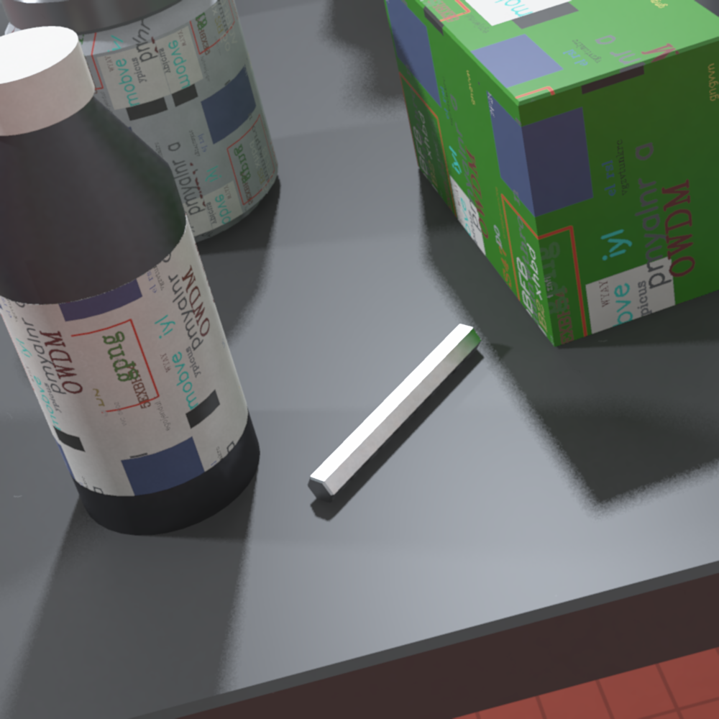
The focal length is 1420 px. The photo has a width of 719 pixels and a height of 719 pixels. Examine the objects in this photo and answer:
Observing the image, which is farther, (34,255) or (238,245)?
(238,245)

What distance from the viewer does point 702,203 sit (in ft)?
1.33

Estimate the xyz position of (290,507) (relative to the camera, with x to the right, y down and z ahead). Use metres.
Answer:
(-0.019, 0.040, 0.387)

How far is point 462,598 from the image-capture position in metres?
0.35

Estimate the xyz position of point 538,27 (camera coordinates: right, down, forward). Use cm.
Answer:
(5.1, -9.5, 40.7)

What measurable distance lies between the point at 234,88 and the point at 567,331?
15.5 centimetres

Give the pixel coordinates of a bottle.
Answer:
(112, 302)

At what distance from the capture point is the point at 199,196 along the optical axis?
497mm

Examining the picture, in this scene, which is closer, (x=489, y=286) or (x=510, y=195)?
(x=510, y=195)

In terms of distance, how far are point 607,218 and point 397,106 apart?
186mm

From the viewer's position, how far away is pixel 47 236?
1.100 feet

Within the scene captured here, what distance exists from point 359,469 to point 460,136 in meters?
0.12

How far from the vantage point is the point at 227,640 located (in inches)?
13.85

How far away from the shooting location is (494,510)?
0.37 metres

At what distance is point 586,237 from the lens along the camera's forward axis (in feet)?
1.32

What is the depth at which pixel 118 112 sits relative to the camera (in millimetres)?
474

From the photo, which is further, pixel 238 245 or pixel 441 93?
pixel 238 245

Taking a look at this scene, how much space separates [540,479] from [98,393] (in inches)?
4.63
